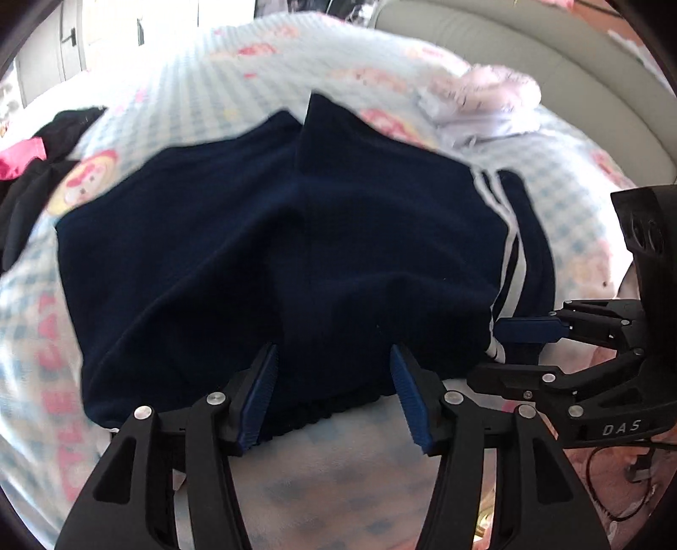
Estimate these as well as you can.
Estimate depth: pixel 256,76. (in cm) 36.4 cm
Camera-to-pixel 526,336 range? (in cm) 14.5 cm
Pixel 344,464 and pixel 317,60: which is further from the camera? pixel 317,60
